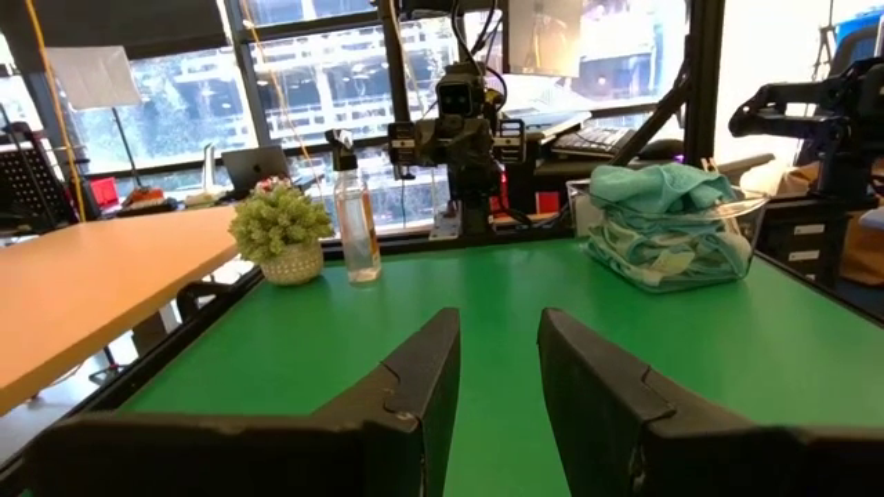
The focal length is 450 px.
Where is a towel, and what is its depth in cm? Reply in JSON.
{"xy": [670, 250], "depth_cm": 50.7}
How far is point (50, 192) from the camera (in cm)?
195.8
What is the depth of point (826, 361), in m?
0.37
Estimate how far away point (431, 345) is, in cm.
8.3
